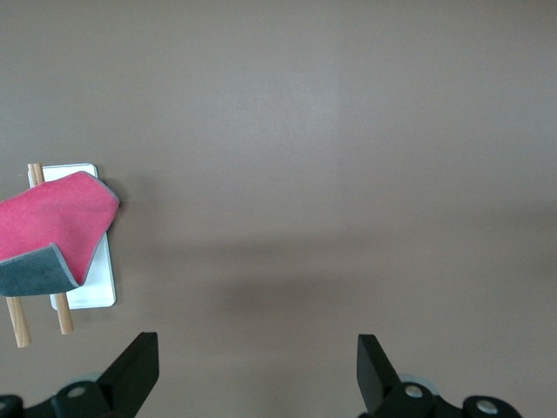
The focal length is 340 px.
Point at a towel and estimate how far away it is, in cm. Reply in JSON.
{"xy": [55, 224], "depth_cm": 45.6}
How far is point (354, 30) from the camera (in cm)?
50.3
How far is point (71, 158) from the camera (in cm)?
53.3
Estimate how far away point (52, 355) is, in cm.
58.9
